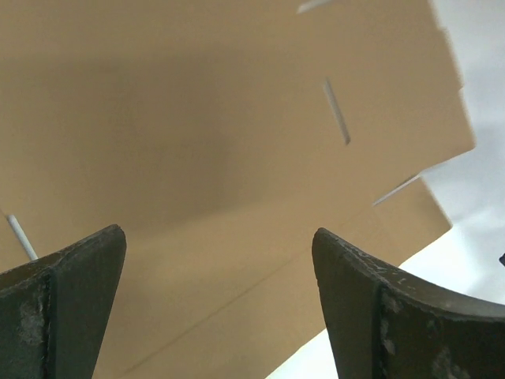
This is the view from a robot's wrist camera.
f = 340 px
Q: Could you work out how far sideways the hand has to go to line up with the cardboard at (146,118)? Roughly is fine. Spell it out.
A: Left by five centimetres
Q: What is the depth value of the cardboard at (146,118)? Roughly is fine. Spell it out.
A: Twenty-three centimetres
